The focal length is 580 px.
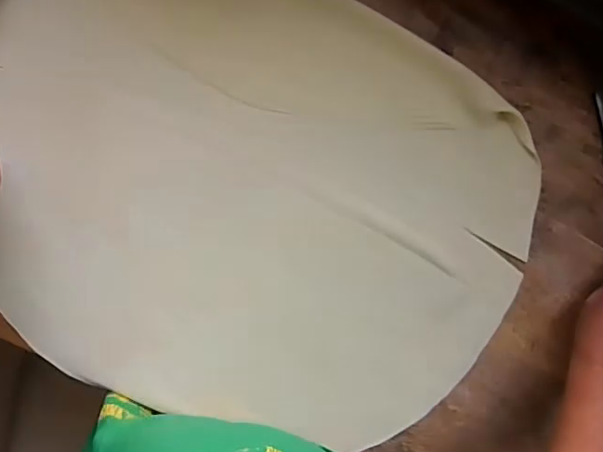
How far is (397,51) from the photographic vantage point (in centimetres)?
56.5

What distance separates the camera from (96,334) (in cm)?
63.2

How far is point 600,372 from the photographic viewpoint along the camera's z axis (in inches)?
19.97

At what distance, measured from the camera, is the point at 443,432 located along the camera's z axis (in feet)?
2.075

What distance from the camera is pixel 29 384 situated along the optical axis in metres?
1.528

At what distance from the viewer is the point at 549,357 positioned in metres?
0.617

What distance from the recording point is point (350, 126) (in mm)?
576

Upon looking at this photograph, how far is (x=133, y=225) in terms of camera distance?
1.971 ft
